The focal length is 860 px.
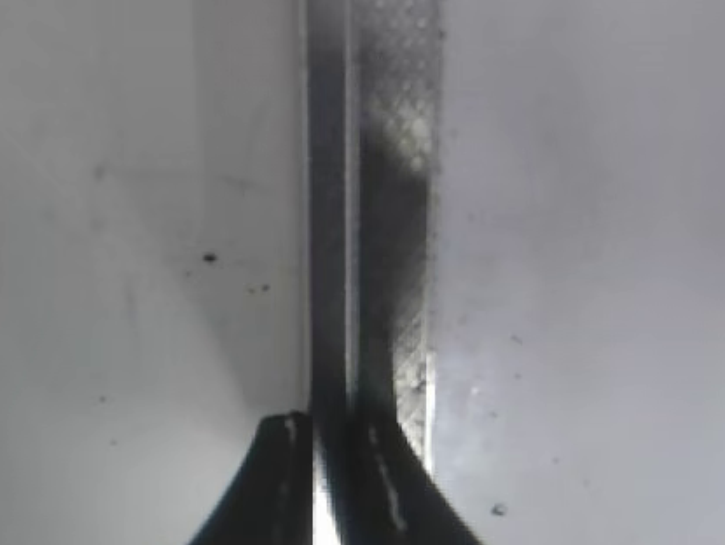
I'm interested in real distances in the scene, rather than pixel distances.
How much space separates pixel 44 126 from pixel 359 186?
3.9cm

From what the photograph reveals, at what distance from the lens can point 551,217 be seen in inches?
4.45

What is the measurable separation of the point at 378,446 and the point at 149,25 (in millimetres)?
57

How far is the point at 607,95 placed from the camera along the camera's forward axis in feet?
0.35

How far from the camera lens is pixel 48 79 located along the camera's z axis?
0.328 feet

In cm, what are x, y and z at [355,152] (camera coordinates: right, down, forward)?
(-0.1, -1.5, 10.7)

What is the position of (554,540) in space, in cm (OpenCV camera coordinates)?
(2.8, 3.9, 12.9)

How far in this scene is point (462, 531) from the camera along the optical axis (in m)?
0.09

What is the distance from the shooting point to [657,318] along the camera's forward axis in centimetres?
11.9

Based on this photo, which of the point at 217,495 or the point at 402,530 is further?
the point at 217,495

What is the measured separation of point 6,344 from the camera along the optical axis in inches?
4.33

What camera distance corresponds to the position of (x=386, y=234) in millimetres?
111

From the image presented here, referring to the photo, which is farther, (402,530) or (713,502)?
(713,502)

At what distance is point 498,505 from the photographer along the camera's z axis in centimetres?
12.7

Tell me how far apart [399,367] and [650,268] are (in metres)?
0.04

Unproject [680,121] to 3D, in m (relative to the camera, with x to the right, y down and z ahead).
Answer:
(0.038, -0.018, 0.107)

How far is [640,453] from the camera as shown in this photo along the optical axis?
0.13m

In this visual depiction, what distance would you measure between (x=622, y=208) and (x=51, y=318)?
0.07 m

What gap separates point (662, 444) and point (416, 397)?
36 millimetres

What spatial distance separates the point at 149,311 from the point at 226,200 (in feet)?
0.06
